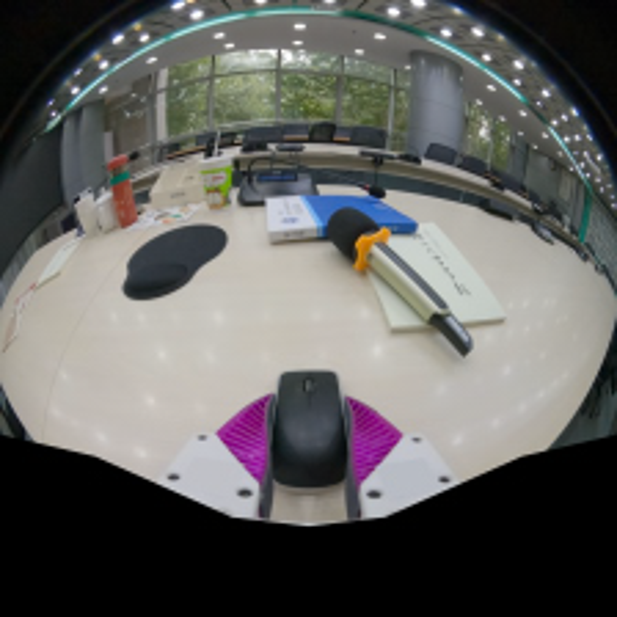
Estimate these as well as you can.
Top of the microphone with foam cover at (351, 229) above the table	2.9 inches
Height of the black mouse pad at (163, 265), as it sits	0.6 inches
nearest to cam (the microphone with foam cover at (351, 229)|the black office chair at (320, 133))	The microphone with foam cover
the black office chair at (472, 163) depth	100.5 inches
